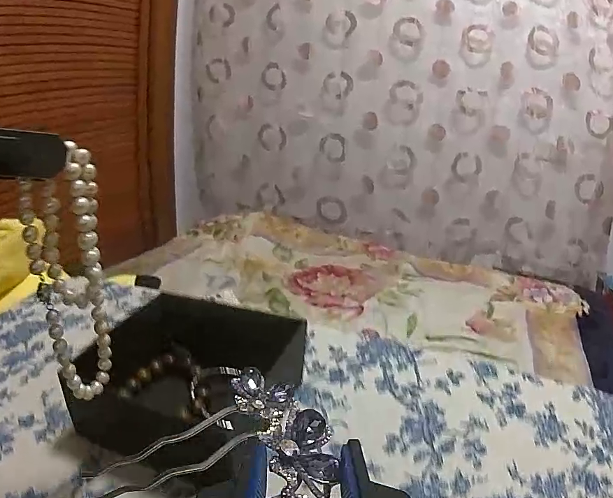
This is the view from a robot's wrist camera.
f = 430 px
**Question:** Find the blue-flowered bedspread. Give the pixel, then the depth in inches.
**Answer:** <481, 470>, 10 inches

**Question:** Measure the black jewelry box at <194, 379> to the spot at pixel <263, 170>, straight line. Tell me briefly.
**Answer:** roughly 80 inches

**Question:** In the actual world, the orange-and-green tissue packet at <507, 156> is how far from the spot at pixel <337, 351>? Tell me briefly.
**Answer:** I don't see any orange-and-green tissue packet in this image.

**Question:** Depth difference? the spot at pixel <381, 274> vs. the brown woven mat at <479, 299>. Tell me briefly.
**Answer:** I can't see the brown woven mat here.

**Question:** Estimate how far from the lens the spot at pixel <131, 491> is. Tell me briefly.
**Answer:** Maybe 8 inches.

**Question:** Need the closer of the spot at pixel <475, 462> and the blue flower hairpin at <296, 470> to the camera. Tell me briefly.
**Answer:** The blue flower hairpin at <296, 470> is closest.

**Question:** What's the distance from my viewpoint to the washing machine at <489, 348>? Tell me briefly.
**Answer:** I can't tell, because I don't see any washing machine.

